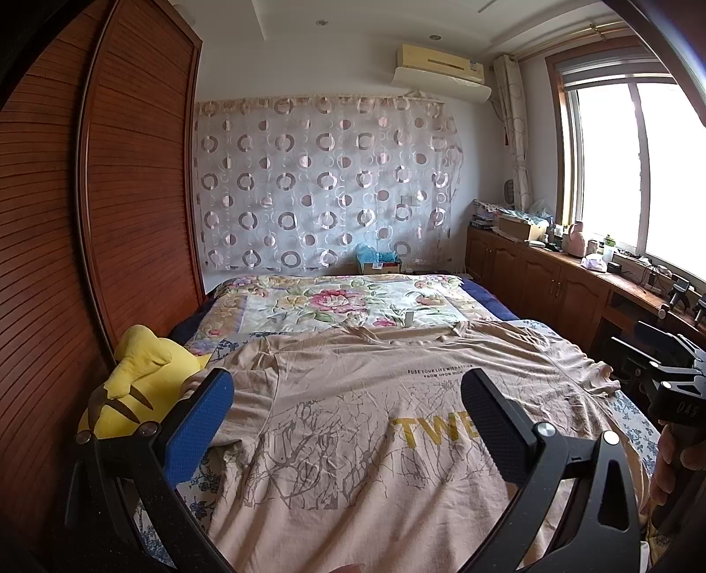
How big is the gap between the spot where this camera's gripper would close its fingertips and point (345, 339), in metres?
0.312

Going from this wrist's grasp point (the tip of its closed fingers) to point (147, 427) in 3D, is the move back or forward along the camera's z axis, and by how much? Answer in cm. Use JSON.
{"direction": "back", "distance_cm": 7.0}

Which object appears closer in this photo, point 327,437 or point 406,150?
point 327,437

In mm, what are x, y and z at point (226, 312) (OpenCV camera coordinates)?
(-484, 65, 1032)

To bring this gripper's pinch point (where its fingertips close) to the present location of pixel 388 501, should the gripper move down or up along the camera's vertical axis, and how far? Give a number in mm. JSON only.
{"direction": "down", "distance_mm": 144}

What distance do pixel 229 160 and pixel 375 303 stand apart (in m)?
1.556

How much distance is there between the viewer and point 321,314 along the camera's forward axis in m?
1.140

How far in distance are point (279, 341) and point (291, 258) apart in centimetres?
177.2

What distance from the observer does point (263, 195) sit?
1905 mm

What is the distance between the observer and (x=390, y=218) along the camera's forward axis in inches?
82.70

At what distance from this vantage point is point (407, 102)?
68.26 inches

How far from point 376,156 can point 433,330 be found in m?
1.829

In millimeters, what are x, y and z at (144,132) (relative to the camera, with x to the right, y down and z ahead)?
(-681, -558, 603)

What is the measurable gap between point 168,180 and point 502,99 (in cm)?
250.4

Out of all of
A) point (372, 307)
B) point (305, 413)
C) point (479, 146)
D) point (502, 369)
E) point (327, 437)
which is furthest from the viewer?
point (479, 146)

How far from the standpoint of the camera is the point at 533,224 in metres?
1.498

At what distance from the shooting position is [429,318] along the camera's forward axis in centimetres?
110.2

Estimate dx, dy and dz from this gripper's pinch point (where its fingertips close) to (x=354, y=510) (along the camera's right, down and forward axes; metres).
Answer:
(0.008, 0.146, 0.048)

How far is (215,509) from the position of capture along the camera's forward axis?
16.1cm

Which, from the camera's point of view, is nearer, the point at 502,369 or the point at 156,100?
the point at 502,369

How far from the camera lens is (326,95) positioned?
1.657 m

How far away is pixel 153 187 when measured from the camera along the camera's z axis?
73.9 cm

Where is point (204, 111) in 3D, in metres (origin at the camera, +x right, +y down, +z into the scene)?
(-1.101, -1.446, 1.553)

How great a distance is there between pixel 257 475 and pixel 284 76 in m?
2.336

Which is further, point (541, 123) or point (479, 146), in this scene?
point (479, 146)

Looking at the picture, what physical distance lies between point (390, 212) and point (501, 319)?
130.2 cm

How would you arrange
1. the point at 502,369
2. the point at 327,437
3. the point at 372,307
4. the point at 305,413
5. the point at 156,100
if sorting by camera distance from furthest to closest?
the point at 372,307 > the point at 156,100 > the point at 502,369 > the point at 305,413 > the point at 327,437
